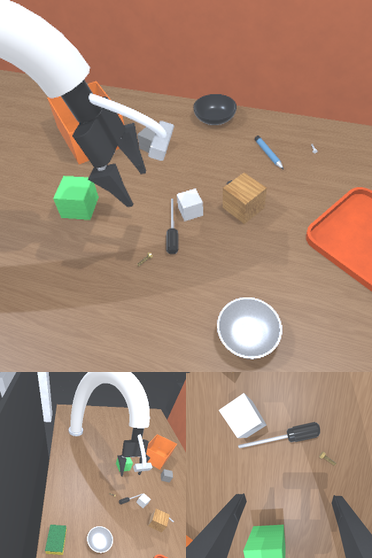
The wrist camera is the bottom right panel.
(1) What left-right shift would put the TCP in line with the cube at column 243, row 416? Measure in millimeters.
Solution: 63 mm to the left
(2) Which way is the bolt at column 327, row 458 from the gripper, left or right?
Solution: right
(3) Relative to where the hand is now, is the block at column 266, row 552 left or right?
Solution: left
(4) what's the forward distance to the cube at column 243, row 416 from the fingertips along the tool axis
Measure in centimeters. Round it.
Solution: 10 cm
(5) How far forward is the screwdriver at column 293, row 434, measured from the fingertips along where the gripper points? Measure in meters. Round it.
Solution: 0.11 m
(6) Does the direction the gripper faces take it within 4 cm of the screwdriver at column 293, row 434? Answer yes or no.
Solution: yes
